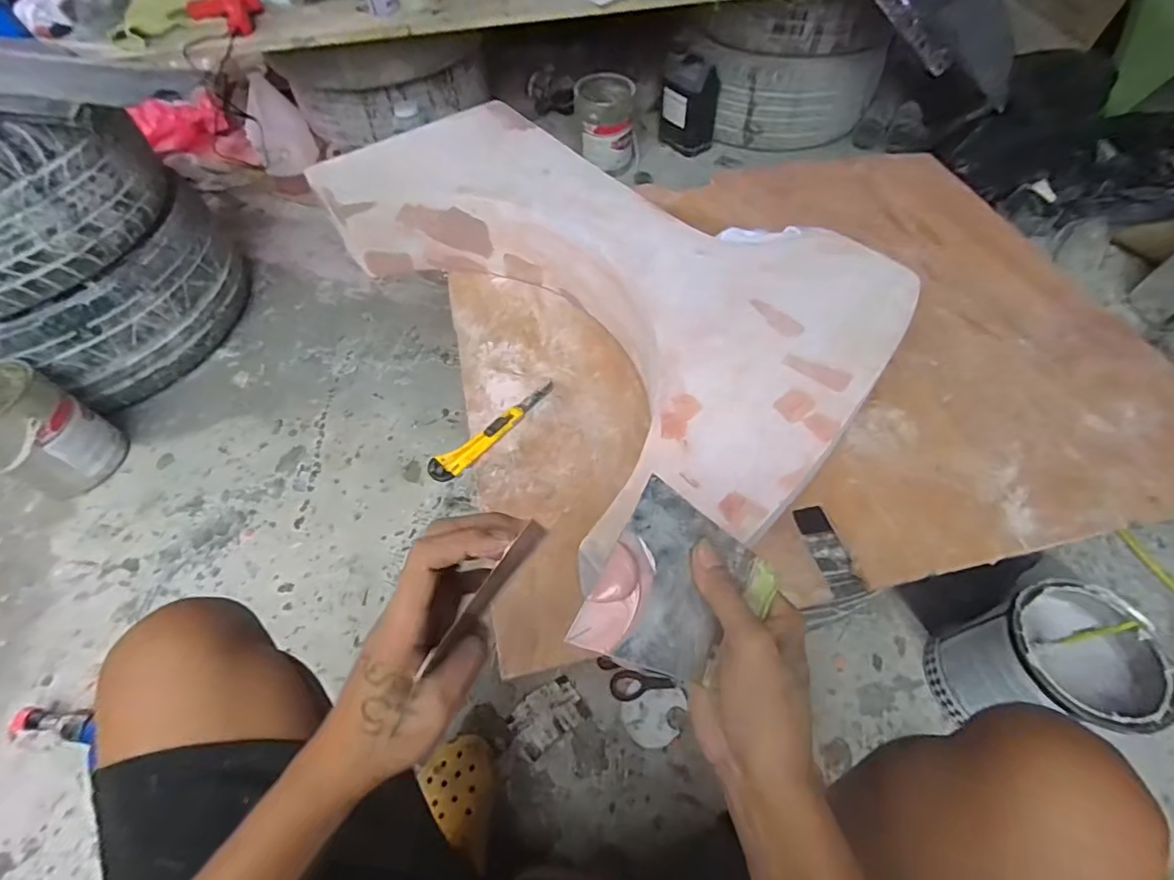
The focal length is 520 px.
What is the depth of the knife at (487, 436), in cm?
67.6
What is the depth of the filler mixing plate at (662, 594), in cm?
31.5
